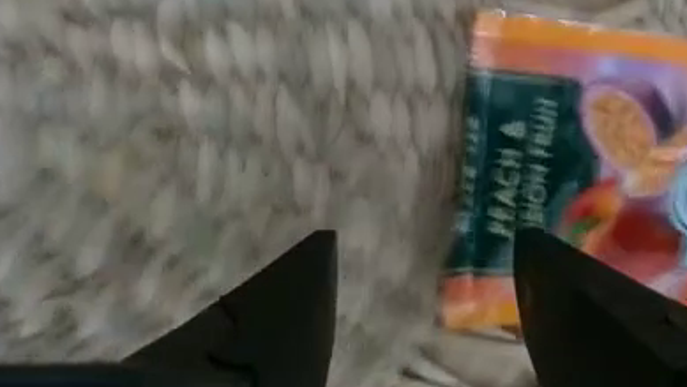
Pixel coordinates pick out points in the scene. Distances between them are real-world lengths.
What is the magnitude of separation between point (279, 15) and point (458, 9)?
1.35 inches

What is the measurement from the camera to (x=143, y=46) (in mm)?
98

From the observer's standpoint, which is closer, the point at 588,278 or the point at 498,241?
the point at 588,278

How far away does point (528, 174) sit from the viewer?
10.8cm

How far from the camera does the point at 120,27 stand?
0.097m

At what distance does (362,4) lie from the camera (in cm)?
10.3

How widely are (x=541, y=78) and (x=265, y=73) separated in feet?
0.167

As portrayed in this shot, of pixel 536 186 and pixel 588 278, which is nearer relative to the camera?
pixel 588 278

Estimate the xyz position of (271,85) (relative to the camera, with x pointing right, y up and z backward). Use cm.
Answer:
(-1.3, 2.0, -10.4)

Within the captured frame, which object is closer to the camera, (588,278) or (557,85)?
(588,278)

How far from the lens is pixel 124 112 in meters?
0.100

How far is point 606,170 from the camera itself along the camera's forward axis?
0.109 metres

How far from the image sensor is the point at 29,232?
103mm

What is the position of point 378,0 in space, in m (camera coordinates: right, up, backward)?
(0.007, 0.036, -0.104)

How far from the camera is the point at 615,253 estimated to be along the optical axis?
112 millimetres

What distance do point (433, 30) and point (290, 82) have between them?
1.14 inches

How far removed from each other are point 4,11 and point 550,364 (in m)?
0.104

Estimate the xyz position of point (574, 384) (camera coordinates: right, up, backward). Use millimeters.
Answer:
(33, -27, -81)

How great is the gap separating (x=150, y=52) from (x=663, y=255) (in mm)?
106

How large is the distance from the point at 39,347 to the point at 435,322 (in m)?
0.075

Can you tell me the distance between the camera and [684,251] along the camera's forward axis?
11.4 centimetres
